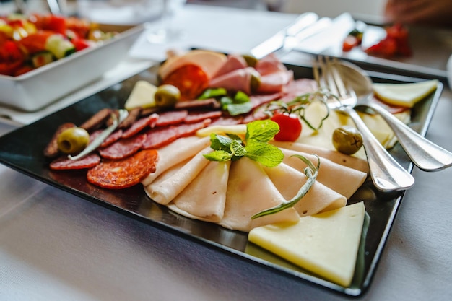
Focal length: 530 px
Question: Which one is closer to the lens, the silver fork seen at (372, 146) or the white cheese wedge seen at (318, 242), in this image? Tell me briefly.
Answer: The white cheese wedge is closer to the camera.

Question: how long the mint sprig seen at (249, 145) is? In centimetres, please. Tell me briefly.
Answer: About 6.9 cm.

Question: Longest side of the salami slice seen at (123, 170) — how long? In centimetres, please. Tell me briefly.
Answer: Probably 6.8 cm.

